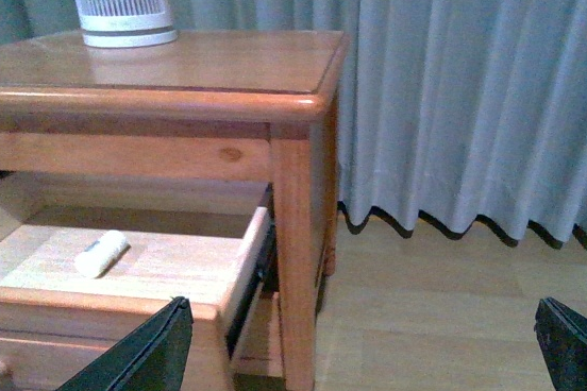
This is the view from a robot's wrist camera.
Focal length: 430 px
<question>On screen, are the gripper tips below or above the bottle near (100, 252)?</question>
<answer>Below.</answer>
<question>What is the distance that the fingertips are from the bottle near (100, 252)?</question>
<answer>0.420 meters.</answer>
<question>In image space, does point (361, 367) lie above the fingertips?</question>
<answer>No.</answer>
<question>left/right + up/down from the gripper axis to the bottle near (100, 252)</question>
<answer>Left: 0.246 meters; down: 0.182 meters.</answer>
